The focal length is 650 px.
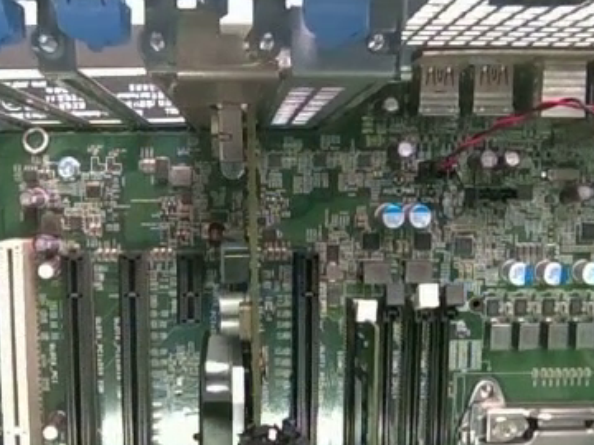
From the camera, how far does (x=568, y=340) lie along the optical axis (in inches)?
9.54

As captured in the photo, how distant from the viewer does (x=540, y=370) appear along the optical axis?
0.800 feet

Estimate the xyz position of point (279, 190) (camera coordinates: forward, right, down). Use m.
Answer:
(0.233, -0.007, -0.011)

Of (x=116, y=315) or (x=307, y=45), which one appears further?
(x=116, y=315)

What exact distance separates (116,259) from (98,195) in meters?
0.024

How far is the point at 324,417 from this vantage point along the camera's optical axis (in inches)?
9.34

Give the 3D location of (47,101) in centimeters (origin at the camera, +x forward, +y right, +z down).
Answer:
(16.9, -6.7, -3.2)

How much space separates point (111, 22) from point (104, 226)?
127 mm

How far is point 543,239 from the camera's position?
0.242 m

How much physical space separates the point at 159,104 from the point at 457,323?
5.22 inches

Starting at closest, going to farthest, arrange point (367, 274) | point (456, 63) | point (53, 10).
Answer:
point (53, 10)
point (456, 63)
point (367, 274)

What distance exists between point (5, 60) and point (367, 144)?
0.139m

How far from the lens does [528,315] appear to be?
0.243 meters

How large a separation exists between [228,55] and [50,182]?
5.10 inches

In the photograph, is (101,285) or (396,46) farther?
(101,285)

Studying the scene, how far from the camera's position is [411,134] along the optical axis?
0.234m

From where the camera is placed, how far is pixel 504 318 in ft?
0.794

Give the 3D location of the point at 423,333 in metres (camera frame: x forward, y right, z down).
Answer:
(0.237, 0.045, 0.040)

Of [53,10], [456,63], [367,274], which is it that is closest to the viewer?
[53,10]

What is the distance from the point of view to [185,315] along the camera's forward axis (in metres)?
0.229

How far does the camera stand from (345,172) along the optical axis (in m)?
0.235

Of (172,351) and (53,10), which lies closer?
(53,10)

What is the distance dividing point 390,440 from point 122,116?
14.9 cm
